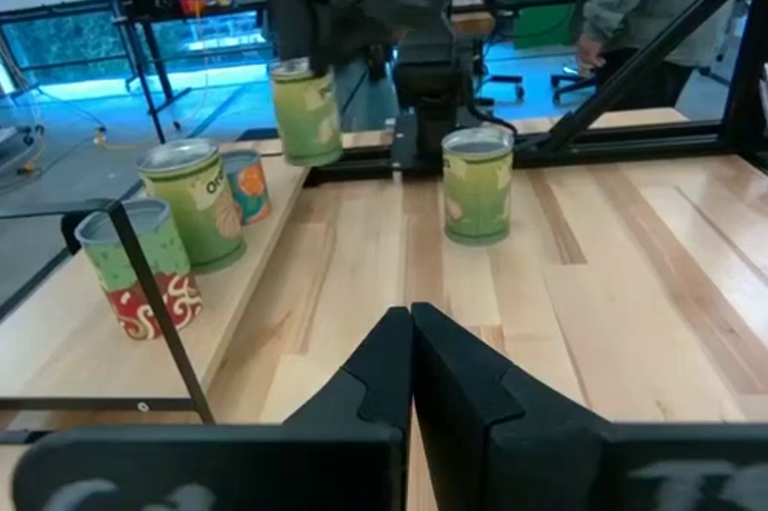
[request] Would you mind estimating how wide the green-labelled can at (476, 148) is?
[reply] I'd estimate 2.5 in.
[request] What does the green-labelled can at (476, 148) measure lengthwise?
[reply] Roughly 4.5 in at its longest.
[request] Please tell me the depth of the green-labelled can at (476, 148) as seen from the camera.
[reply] I'd estimate 18.4 in.
